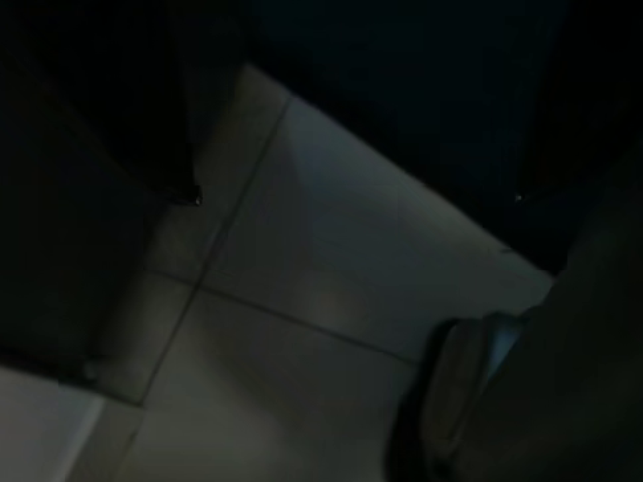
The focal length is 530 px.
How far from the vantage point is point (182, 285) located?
0.65m

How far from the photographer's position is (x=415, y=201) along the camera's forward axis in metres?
0.71

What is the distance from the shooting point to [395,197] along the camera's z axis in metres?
0.71

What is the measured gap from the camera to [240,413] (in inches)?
24.47

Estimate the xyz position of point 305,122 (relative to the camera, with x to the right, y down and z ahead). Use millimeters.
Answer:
(-23, -171, 767)

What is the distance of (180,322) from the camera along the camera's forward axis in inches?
26.46

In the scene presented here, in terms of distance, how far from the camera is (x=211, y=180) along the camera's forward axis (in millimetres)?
702

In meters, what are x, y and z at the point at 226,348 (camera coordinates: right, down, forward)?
(-0.120, 0.136, 0.656)

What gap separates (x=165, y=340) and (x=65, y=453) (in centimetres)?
18.1

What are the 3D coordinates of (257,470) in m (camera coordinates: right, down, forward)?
(-0.073, 0.265, 0.595)

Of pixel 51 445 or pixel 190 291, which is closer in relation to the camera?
pixel 51 445

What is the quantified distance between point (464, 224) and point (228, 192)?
0.31 meters

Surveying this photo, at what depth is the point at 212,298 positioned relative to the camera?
683 mm

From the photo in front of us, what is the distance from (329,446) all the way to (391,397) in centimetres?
9.2

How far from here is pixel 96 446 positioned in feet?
1.75

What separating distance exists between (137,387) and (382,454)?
0.30 m

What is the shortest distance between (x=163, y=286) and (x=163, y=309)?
28 mm

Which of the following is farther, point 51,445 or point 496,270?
point 496,270

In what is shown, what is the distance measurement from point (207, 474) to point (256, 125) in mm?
451

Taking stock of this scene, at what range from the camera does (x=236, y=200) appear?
0.71 metres
